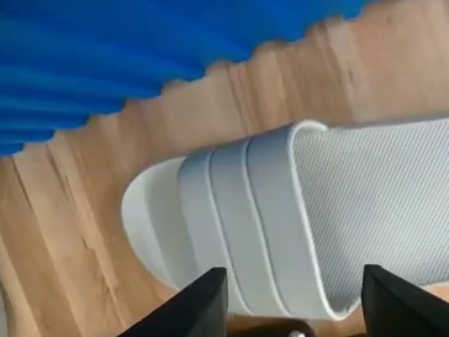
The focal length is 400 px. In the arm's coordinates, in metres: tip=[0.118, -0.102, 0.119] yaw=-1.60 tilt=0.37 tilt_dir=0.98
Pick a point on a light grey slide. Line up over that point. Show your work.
Light grey slide: pixel (389, 203)
Going straight down, the gripper lands at: (350, 212)
Gap right in the picture: about 0.020 m
Gap up in the picture: about 0.007 m
Picture right, in the arm's axes = (cos(yaw), sin(yaw)) = (cos(-1.60), sin(-1.60)) = (-0.029, -1.000)
Picture up, in the arm's axes = (-sin(yaw), cos(yaw)) = (1.000, -0.029)
Move = gap right * picture right + gap up * picture up = 0.020 * (-0.029, -1.000) + 0.007 * (1.000, -0.029) = (0.006, -0.020) m
New position = tip + move = (0.118, -0.102) + (0.006, -0.020) = (0.124, -0.122) m
Length of the move = sqrt(0.006^2 + (-0.020)^2) = 0.021 m
Lined up already (within 0.02 m)? 0.021 >= 0.02, so no
